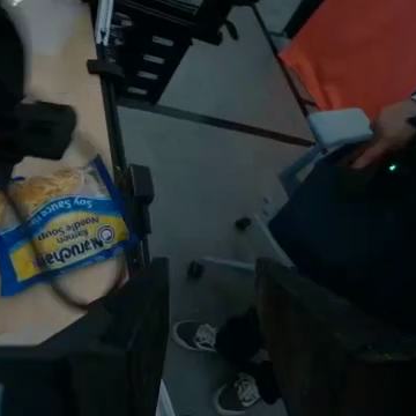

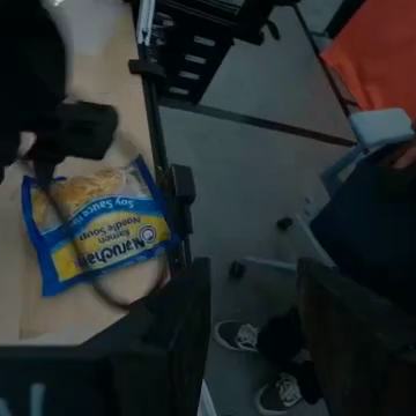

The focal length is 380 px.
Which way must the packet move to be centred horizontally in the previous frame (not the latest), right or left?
right

